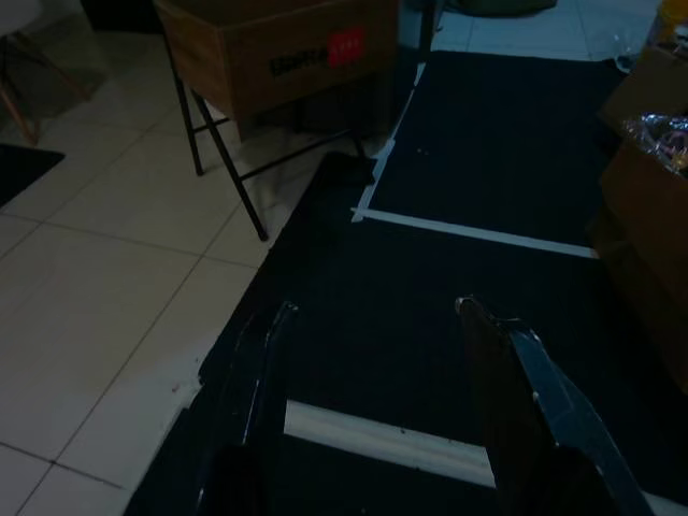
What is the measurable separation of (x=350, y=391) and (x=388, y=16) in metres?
0.795

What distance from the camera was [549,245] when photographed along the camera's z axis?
1.119 meters

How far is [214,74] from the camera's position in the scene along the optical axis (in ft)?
2.780

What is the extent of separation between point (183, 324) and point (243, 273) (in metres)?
0.189

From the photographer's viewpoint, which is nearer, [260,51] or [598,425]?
[598,425]

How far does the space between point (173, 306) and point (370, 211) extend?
1.889ft

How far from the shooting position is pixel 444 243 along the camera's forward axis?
1.140 meters

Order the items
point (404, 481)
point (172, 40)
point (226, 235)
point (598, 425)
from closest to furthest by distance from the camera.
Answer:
1. point (598, 425)
2. point (404, 481)
3. point (172, 40)
4. point (226, 235)

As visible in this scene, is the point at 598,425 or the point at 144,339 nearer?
the point at 598,425

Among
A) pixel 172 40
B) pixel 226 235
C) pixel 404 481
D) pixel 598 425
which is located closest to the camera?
pixel 598 425

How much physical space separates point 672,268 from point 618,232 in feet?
0.618

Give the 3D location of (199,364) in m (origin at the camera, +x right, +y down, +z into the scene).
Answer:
(-0.319, 0.224, 0.936)

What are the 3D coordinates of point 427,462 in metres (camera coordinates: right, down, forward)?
(0.137, 0.353, 0.762)

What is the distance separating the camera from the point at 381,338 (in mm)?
944

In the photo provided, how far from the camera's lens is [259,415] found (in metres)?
0.070

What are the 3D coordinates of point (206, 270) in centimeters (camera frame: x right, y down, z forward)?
(-36.2, 2.6, 111.9)

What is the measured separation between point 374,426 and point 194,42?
2.678 feet

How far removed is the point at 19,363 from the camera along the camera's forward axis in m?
0.965

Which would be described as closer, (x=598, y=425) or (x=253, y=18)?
(x=598, y=425)

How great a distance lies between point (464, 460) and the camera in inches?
29.88

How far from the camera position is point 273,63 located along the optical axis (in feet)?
2.766

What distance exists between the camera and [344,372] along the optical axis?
89.6 cm

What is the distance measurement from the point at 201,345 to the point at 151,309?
0.597ft
